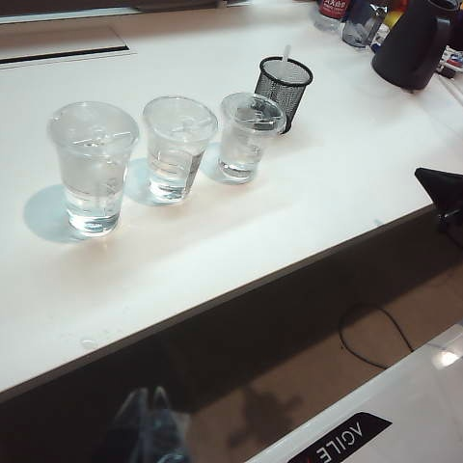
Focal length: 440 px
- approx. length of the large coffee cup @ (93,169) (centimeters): 15.8
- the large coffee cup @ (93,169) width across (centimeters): 7.8
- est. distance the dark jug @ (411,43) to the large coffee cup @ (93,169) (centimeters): 81.9
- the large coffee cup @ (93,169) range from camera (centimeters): 47.0
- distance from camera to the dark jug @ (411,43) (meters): 0.944
